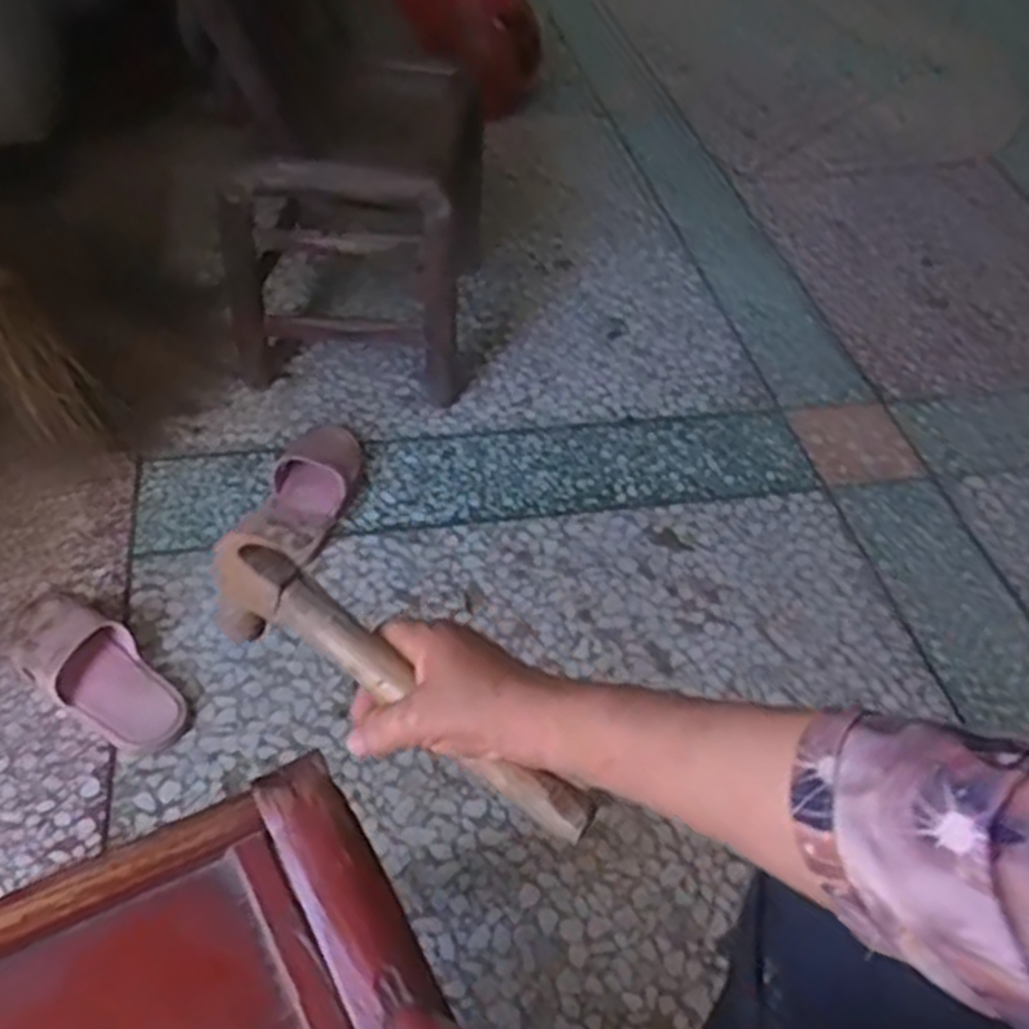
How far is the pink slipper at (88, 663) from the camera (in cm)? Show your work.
Edges: (27, 606), (174, 741)
Real size across the view ≈ 19.2 cm
Size in pixels = √((174 − 27)² + (741 − 606)²) = 200 px
Focal length ≈ 960 px
Distance from the camera = focal length × real size / size in pixels = 960 × 19.2 / 200 = 92.2 cm
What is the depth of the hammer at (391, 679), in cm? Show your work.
Edges: (214, 548), (593, 817)
Real size across the view ≈ 23.8 cm
Size in pixels = √((593 − 214)² + (817 − 548)²) = 465 px
Distance from the camera = focal length × real size / size in pixels = 960 × 23.8 / 465 = 49.1 cm
